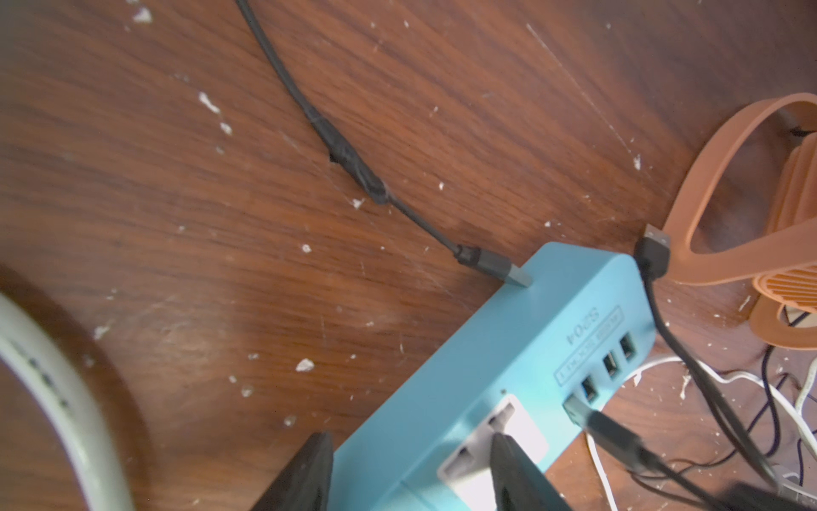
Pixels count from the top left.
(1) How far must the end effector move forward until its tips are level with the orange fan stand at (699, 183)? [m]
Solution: 0.097
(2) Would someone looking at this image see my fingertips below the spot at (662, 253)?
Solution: yes
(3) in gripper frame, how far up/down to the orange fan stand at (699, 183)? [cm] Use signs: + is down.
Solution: -5.5
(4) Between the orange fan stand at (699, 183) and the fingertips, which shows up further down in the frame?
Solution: the fingertips
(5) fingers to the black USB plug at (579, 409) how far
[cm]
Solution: 6.1
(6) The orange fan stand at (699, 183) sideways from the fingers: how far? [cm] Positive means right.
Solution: 16.0
